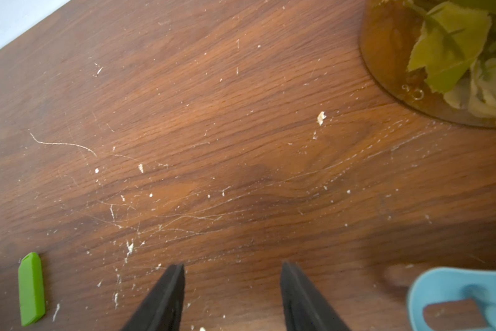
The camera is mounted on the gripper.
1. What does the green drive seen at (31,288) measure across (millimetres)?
25 millimetres
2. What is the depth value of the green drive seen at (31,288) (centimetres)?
About 19.8 centimetres from the camera.
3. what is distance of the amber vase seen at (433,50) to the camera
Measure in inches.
Around 4.6 inches.
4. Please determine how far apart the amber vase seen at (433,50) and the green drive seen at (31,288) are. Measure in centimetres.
It comes to 35.2 centimetres.
